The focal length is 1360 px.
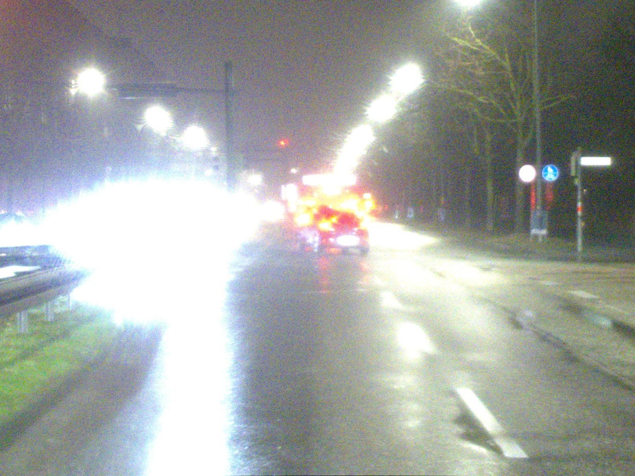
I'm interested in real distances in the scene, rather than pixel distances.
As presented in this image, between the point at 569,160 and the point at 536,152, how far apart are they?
131 cm

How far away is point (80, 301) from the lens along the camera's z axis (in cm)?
1628

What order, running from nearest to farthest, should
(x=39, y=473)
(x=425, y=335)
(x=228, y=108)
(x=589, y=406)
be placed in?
(x=39, y=473)
(x=589, y=406)
(x=425, y=335)
(x=228, y=108)

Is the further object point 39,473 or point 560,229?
point 560,229

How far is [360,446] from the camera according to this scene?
8.91 metres

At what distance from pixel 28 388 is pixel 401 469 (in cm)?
339

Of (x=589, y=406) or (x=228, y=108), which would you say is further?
(x=228, y=108)

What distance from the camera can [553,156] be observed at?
52.5m

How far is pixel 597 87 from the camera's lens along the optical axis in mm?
54749

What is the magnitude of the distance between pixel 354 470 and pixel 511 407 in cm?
291

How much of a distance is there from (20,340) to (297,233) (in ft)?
96.3

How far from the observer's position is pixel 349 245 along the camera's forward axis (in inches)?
1659

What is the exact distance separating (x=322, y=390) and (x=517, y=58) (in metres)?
47.4

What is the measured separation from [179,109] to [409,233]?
8013 mm

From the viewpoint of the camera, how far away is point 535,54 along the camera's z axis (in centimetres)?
5846

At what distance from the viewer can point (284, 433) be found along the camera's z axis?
30.9 feet

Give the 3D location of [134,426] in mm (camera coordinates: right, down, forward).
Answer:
(-1309, 1339, 9759)

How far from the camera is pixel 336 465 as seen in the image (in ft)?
27.3

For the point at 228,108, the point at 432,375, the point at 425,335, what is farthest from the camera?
the point at 228,108

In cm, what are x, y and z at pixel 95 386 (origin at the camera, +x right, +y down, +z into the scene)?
(-189, 126, 1162)

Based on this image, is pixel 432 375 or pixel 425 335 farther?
pixel 425 335

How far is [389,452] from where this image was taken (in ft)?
28.5

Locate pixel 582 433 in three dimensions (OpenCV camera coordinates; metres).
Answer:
(1.85, 1.36, 9.46)
